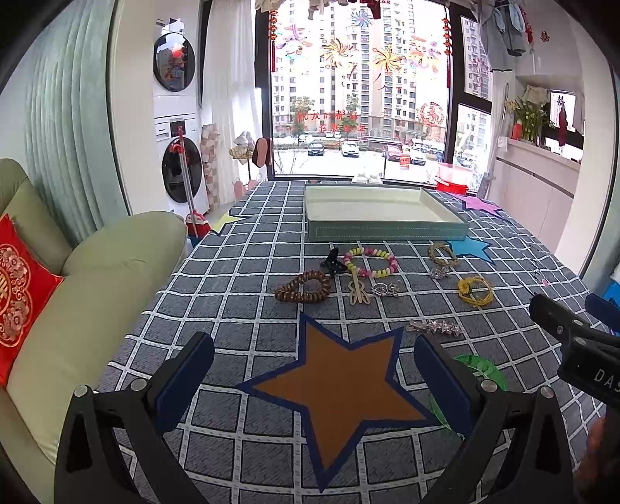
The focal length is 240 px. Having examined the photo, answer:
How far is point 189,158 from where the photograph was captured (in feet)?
4.946

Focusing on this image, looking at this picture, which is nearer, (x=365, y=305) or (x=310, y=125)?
(x=365, y=305)

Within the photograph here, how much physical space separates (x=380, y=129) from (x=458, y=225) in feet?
6.482

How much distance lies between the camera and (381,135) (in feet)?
6.328

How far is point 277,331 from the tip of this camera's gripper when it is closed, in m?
0.100

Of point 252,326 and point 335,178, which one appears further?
point 335,178

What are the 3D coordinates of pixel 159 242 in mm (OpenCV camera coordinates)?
(-407, -61, 542)

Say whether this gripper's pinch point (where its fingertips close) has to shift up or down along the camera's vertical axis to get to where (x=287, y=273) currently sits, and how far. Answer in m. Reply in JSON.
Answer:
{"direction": "up", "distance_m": 0.024}

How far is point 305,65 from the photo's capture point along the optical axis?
5.222 ft

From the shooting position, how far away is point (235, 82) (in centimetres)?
156.3

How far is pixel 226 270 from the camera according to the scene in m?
0.303

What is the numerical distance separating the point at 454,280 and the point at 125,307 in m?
0.579

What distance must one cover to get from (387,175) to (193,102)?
1.855m

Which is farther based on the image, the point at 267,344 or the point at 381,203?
the point at 381,203

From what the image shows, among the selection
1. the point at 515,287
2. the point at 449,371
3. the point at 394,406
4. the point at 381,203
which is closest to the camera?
the point at 449,371

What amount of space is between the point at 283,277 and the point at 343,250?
104 mm

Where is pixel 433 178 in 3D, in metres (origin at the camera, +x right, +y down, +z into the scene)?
(1.208, -0.860, 2.057)

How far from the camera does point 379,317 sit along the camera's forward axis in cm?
23.5

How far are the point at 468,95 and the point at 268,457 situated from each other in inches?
105.17

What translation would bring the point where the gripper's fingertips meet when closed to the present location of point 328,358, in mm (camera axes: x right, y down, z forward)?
(14, 46, 64)

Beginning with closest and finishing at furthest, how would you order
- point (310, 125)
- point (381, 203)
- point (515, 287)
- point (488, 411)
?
point (488, 411) → point (515, 287) → point (381, 203) → point (310, 125)

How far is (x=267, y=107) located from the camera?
5.916 feet

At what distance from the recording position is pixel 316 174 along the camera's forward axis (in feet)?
7.223

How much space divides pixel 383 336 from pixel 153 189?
1.145 metres

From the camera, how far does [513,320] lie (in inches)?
8.34

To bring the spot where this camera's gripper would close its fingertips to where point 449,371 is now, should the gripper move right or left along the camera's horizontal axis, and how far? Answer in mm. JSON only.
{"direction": "right", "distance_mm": 51}

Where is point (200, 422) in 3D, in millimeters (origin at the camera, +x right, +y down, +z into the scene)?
(-85, 120, 138)
